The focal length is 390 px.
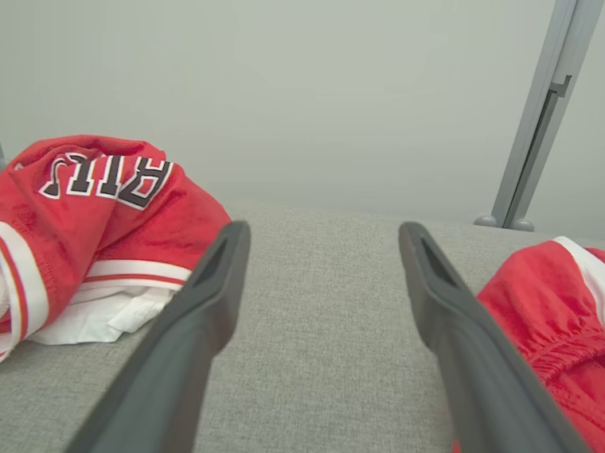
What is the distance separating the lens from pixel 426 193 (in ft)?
2.251

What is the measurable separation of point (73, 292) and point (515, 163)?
65.7 centimetres

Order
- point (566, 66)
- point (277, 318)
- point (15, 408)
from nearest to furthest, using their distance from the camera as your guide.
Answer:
point (15, 408) < point (277, 318) < point (566, 66)

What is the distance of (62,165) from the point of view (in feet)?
0.782

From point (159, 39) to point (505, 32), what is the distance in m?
0.543

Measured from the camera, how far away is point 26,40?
66.6cm

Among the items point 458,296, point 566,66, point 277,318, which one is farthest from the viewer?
point 566,66

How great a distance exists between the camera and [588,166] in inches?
24.24

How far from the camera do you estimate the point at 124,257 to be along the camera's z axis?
266 mm

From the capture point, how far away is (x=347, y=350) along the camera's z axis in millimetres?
246

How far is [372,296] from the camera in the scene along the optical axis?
0.957 ft

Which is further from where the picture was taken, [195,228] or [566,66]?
[566,66]

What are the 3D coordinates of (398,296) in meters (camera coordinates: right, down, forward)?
(0.072, 0.054, 0.292)

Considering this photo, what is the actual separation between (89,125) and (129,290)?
22.84 inches

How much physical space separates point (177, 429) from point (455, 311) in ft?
0.174

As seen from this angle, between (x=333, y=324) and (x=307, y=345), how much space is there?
0.025 metres

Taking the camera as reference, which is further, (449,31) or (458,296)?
(449,31)

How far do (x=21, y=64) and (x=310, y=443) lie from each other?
0.800 meters

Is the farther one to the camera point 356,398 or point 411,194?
point 411,194

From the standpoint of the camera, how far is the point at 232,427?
204mm

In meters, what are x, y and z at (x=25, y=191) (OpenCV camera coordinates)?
(-0.154, -0.020, 0.225)

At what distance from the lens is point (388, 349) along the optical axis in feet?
0.812

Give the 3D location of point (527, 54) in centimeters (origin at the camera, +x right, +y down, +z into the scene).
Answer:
(34.3, -26.3, 55.0)
